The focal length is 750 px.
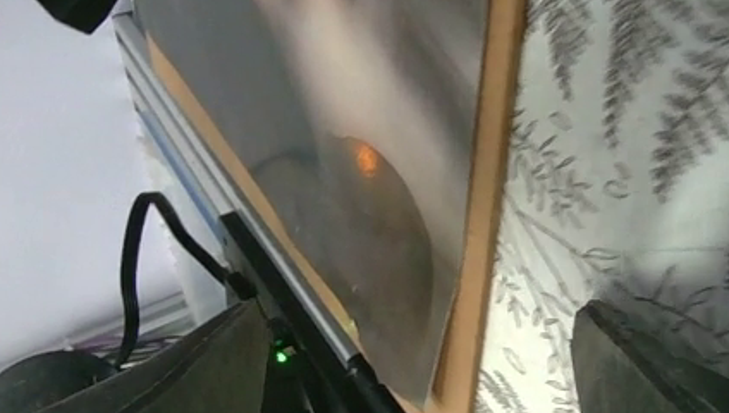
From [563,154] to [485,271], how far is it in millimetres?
47

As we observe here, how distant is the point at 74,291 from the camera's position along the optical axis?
0.655 metres

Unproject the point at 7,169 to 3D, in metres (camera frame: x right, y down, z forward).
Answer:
(-0.258, -0.027, 0.561)

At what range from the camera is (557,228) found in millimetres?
148

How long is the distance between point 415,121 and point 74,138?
0.453 m

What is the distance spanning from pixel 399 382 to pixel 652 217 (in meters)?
0.146

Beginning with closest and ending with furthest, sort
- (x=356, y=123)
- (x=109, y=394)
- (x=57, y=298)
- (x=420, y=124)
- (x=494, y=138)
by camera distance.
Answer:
(x=109, y=394) < (x=494, y=138) < (x=420, y=124) < (x=356, y=123) < (x=57, y=298)

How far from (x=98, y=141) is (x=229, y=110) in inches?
11.58

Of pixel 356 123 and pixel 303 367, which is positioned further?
pixel 303 367

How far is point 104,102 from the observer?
22.34 inches

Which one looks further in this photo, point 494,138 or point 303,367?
point 303,367

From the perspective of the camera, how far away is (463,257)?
0.601 ft

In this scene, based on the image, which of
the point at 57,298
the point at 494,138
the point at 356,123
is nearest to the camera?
the point at 494,138

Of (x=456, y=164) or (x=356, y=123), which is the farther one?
(x=356, y=123)

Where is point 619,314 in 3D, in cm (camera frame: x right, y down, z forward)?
(4.9, 2.1, 13.8)

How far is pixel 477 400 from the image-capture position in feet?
0.697

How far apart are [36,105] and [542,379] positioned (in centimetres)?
47.3

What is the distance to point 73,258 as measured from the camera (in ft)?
2.089

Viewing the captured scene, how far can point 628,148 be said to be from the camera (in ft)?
0.403

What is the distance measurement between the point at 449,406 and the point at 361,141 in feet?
0.277

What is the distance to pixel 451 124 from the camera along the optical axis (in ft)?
0.542

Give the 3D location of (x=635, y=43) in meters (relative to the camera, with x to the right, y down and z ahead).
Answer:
(0.042, -0.025, 0.114)

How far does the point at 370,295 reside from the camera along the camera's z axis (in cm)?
24.8
